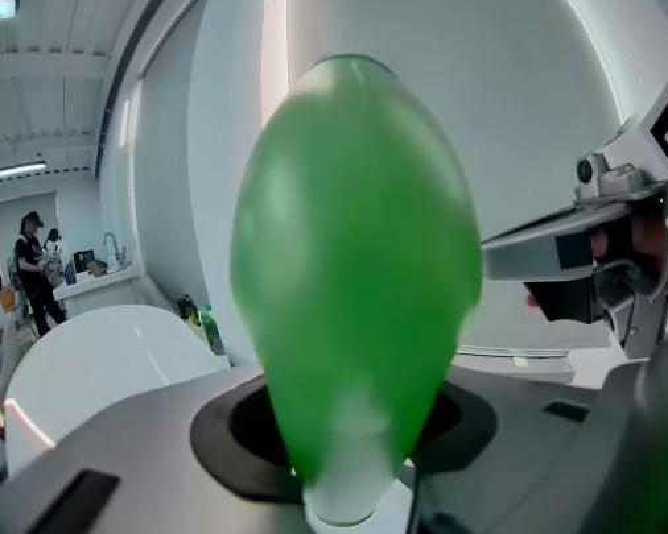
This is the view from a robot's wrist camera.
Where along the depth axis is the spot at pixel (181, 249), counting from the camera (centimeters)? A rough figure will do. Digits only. 92
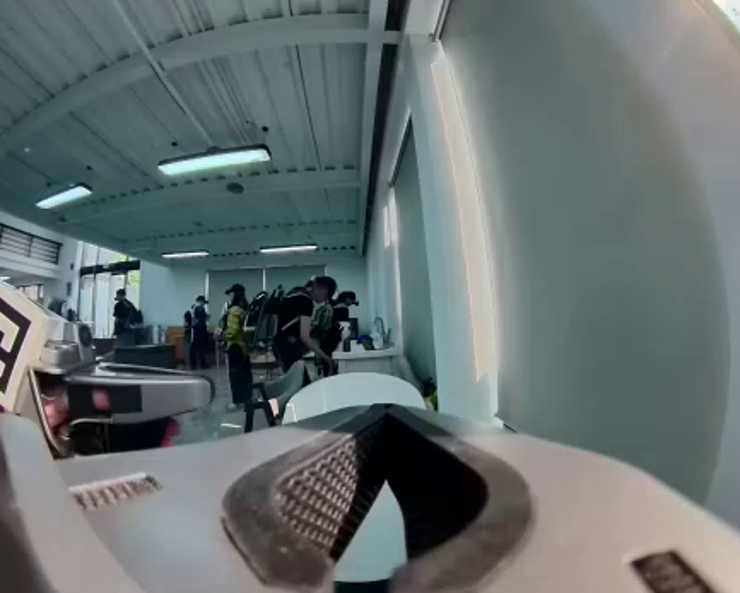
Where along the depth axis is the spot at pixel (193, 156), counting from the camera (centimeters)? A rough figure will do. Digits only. 200
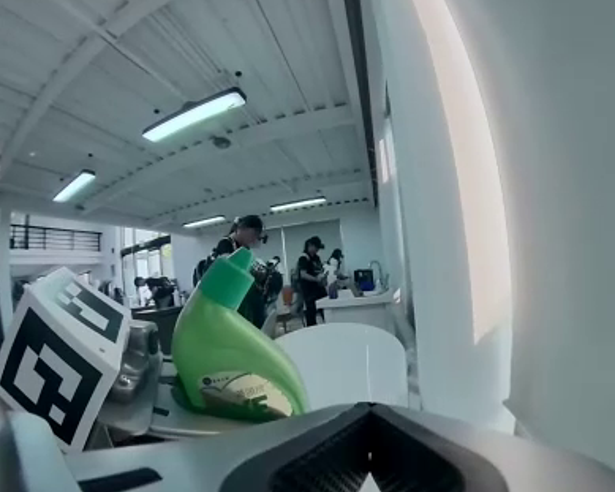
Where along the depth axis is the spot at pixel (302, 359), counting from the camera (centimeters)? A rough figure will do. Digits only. 99
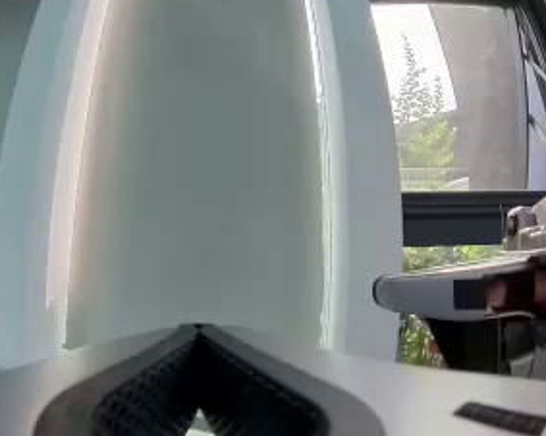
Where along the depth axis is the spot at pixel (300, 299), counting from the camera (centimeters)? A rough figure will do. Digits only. 70
